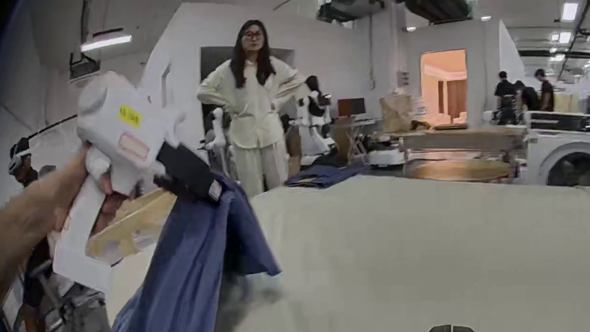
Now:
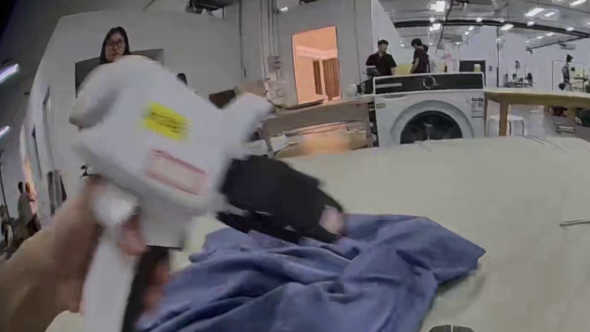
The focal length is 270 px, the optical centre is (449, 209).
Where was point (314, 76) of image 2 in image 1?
[439, 96]
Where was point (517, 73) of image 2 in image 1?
out of view
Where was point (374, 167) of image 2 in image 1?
[550, 210]
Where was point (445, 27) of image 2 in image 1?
[567, 59]
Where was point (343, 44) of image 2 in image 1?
[472, 68]
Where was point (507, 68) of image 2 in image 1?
out of view
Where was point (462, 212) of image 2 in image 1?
out of view
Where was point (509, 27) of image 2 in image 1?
out of view
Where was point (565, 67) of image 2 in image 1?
out of view
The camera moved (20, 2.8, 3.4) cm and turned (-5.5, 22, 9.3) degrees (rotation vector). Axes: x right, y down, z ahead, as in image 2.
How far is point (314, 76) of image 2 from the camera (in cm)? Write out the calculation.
Same point in image 1: (439, 96)
Lens distortion: too large to triangulate
Depth ≈ 605.2 cm
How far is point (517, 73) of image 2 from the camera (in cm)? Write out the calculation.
Same point in image 1: out of view, so can't triangulate
Depth ≈ 696.2 cm
